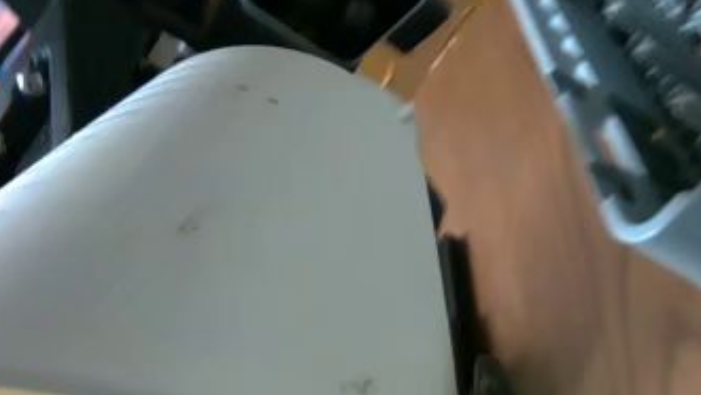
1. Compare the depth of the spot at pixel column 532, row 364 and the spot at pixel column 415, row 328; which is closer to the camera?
That would be the spot at pixel column 415, row 328.
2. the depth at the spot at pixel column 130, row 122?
105 mm from the camera.
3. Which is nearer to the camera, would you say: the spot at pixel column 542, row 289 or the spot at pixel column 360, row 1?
the spot at pixel column 360, row 1
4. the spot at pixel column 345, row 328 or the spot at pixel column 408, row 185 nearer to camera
The spot at pixel column 345, row 328 is closer.
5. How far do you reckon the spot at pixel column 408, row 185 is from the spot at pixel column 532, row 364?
Looks like 403 mm.
